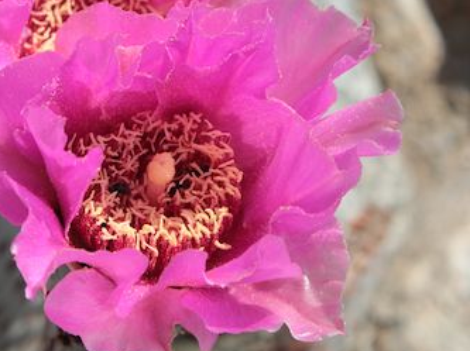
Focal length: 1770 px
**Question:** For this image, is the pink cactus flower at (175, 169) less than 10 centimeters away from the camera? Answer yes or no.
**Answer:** No

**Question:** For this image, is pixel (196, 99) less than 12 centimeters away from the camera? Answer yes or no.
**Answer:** No

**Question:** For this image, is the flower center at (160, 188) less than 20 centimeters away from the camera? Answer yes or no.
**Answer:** No

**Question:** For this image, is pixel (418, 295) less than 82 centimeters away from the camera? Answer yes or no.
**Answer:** Yes

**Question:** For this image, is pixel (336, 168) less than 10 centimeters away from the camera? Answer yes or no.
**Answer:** No

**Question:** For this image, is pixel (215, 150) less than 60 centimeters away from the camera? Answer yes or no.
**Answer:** Yes

